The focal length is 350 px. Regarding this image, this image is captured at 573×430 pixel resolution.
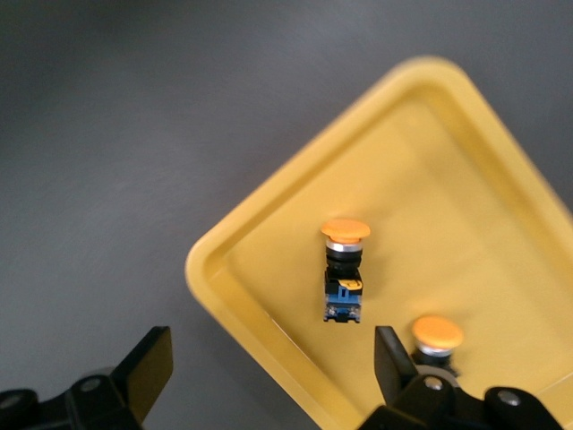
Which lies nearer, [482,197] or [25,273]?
[482,197]

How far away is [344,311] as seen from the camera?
0.262 metres

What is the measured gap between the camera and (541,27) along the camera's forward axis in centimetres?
25.8

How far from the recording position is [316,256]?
0.306m

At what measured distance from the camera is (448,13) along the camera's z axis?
26.0cm

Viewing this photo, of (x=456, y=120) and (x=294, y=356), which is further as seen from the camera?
(x=294, y=356)

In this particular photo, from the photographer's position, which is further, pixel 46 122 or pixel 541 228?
pixel 46 122

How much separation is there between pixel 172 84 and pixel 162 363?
0.227 meters

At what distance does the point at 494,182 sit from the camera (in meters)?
0.278

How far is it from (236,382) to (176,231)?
162mm

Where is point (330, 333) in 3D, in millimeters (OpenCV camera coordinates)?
(39, 109, 321)

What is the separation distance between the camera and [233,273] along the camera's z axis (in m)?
0.314

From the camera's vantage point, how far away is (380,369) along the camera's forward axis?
0.138 m

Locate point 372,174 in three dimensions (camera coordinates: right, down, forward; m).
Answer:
(0.070, -0.035, 0.289)

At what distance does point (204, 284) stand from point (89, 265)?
0.126 metres

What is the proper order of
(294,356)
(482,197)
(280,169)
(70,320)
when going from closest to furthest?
1. (280,169)
2. (482,197)
3. (294,356)
4. (70,320)

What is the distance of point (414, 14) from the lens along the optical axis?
262 millimetres

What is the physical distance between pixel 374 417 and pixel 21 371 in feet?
1.375

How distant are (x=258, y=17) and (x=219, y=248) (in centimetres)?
18.6

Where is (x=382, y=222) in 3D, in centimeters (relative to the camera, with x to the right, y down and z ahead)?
(8.0, 0.5, 29.6)

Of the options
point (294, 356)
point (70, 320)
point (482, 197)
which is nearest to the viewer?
point (482, 197)

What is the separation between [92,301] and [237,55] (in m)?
0.266

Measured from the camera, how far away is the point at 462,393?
0.105 metres
